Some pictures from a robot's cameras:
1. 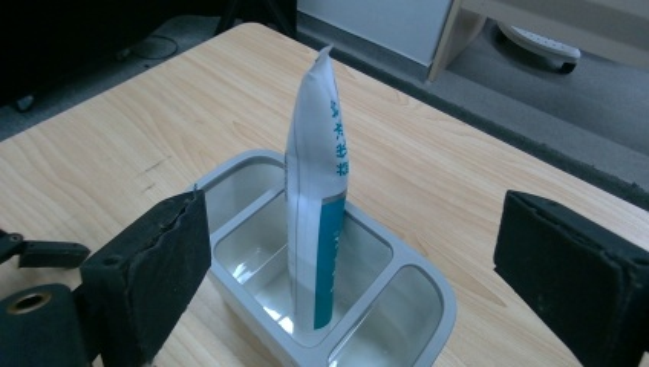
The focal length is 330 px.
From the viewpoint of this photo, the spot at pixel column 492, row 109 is 1.35 m away.
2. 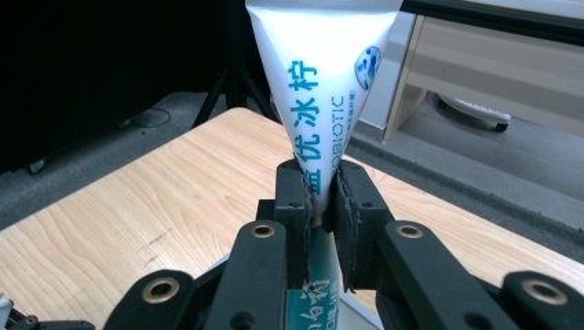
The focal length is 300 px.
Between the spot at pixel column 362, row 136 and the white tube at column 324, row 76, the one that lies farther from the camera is the spot at pixel column 362, row 136.
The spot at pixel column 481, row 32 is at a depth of 1.06 m.
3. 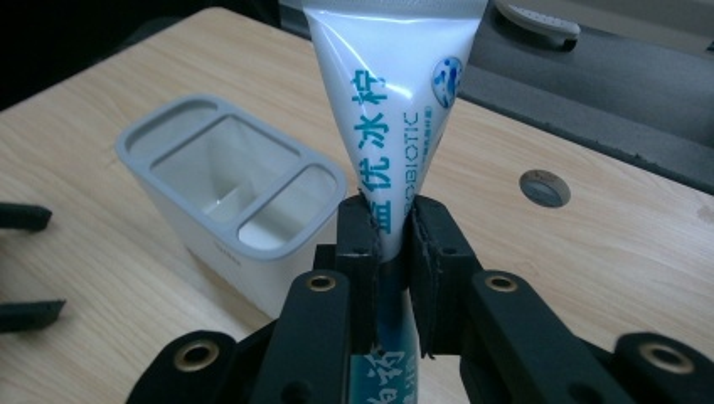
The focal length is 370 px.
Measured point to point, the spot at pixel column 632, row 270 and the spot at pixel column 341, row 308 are 0.35 m apart.
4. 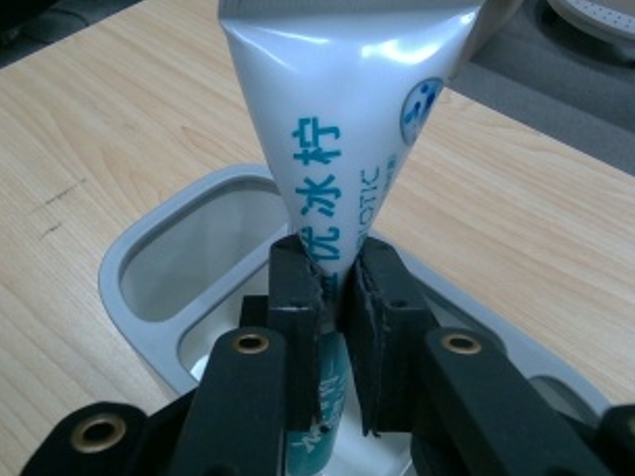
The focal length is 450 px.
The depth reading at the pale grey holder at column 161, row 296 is 0.16 m.
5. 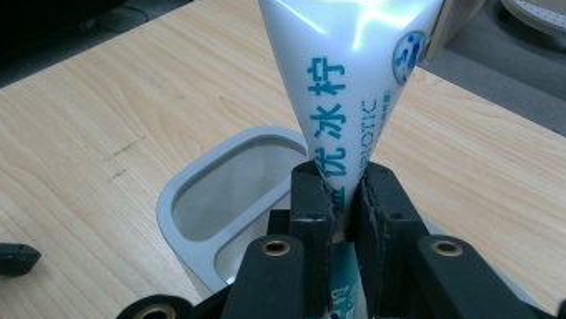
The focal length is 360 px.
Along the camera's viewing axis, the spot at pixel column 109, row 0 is 1.44 m out.
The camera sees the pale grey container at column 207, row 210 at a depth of 0.18 m.
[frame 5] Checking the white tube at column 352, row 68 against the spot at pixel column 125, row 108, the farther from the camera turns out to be the spot at pixel column 125, row 108.
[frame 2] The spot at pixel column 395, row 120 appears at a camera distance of 1.48 m.
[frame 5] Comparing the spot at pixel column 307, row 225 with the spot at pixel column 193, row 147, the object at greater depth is the spot at pixel column 193, row 147.
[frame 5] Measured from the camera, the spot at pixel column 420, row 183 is 0.29 m away.
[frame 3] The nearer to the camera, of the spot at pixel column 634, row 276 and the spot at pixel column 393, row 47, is the spot at pixel column 393, row 47.
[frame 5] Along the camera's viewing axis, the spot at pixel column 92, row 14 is 1.42 m out.
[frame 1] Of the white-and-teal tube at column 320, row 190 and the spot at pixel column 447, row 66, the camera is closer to the white-and-teal tube at column 320, row 190.
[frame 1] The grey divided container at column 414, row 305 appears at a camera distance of 0.18 m.
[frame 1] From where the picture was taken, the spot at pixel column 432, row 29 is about 1.31 m away.
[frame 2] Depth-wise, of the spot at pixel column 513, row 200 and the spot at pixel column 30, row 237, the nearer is the spot at pixel column 30, row 237.
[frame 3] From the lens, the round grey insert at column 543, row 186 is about 0.37 m away.
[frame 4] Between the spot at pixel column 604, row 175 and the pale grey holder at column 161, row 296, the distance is 0.33 m.
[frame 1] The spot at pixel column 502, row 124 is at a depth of 1.30 m.
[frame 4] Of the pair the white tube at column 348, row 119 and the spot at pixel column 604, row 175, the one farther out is the spot at pixel column 604, row 175.
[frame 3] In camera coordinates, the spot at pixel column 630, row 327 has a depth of 0.28 m.
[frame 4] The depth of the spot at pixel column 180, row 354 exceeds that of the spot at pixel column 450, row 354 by 0.05 m.
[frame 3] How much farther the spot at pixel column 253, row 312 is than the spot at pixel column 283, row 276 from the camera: 0.07 m.
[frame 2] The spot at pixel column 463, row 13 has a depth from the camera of 0.80 m.
